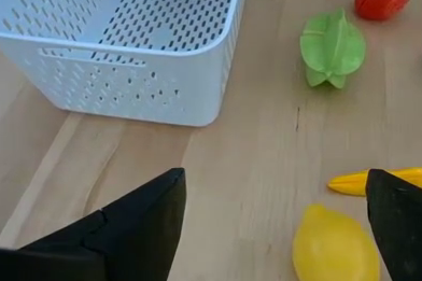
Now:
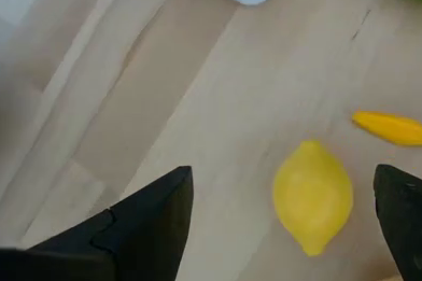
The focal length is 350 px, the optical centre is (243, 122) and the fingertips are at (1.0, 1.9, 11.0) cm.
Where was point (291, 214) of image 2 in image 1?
[330, 280]
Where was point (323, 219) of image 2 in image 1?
[361, 274]
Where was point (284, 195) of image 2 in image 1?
[314, 263]
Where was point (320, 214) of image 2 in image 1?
[357, 265]
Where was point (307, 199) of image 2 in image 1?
[337, 258]
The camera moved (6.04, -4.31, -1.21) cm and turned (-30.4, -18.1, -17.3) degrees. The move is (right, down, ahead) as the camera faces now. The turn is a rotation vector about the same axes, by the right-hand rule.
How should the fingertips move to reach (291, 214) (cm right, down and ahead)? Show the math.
Same point in image 1: (330, 280)
Lens distortion: small
Corrected for the turn = (330, 280) rotated by (30.4, 18.1, 17.3) degrees = (419, 128)
Disparity in x = 419 - 291 = 128 px
Pixels from centre = 419 - 243 = 176 px
Depth = (focal length * move right - pixels from centre * move ahead) / disparity = (350 * 6.04 - 176 * (-1.21)) / 128 = (2114 - (-212.96)) / 128 = 2326.96 / 128 = 18.2 cm
Right of the camera = (x - centre x) * depth / focal length = (291 - 243) * 18.2 / 350 = 2.5 cm
Down from the camera = (y - centre y) * depth / focal length = (214 - 122) * 18.2 / 350 = 4.8 cm
Offset = (right, down, depth) - fingertips = (2.5, 4.8, 18.2) - (1.0, 1.9, 11.0) = (1.5, 2.9, 7.2) cm
Is that point where the fingertips would close? no
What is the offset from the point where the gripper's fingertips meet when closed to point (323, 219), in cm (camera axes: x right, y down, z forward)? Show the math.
Same point in image 1: (361, 274)
Lens distortion: small
Corrected for the turn = (361, 274) rotated by (30.4, 18.1, 17.3) degrees = (454, 134)
Disparity in x = 454 - 323 = 131 px
Pixels from centre = 454 - 243 = 211 px
Depth = (focal length * move right - pixels from centre * move ahead) / disparity = (350 * 6.04 - 211 * (-1.21)) / 131 = (2114 - (-255.31)) / 131 = 2369.31 / 131 = 18.1 cm
Right of the camera = (x - centre x) * depth / focal length = (323 - 243) * 18.1 / 350 = 4.1 cm
Down from the camera = (y - centre y) * depth / focal length = (219 - 122) * 18.1 / 350 = 5.0 cm
Offset = (right, down, depth) - fingertips = (4.1, 5.0, 18.1) - (1.0, 1.9, 11.0) = (3.1, 3.1, 7.1) cm
Is that point where the fingertips would close? no
